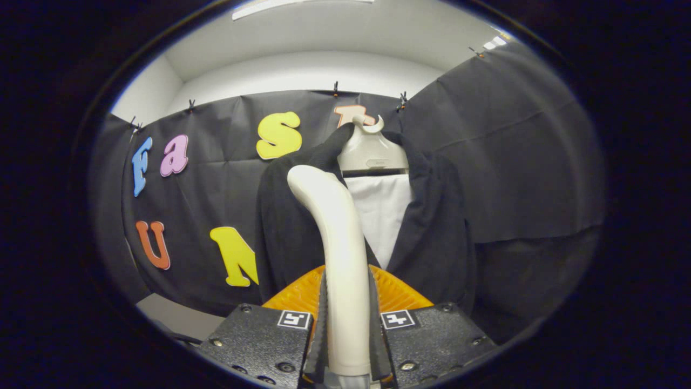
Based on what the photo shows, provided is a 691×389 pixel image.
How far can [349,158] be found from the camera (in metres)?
0.28

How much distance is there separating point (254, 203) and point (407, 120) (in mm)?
756

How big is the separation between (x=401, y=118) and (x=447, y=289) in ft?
2.56

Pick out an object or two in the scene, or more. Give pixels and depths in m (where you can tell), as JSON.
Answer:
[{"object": "white panel", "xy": [381, 216], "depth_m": 0.252}, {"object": "black jacket", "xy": [437, 227], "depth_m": 0.252}, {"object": "cream garment steamer", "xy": [337, 237]}, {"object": "pale hanger stand", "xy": [372, 151]}]

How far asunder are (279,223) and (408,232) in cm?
19.0

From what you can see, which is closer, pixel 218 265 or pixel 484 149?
pixel 484 149

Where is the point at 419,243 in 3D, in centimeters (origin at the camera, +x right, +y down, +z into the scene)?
(10.3, 8.1, 23.6)

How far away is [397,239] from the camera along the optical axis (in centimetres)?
23.7

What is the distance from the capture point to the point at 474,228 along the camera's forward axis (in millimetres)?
434

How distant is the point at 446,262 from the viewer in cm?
24.0

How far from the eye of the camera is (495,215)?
1.199ft

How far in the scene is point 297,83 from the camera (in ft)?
2.41

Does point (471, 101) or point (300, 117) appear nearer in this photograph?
point (471, 101)

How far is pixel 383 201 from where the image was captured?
0.850ft

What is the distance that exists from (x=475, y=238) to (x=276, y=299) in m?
0.57

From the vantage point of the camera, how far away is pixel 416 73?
1.04 m

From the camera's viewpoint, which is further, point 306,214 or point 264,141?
point 264,141

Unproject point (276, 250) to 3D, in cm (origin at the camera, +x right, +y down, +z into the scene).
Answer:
(-11.5, 9.7, 24.1)
